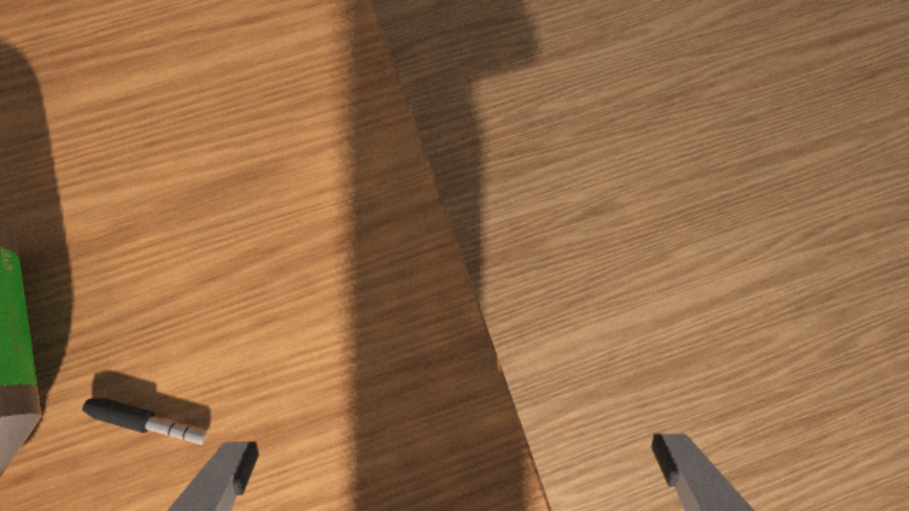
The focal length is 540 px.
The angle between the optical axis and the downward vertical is 13 deg.
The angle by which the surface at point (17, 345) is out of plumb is 5 deg.
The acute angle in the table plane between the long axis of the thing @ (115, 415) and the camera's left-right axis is 15 deg.
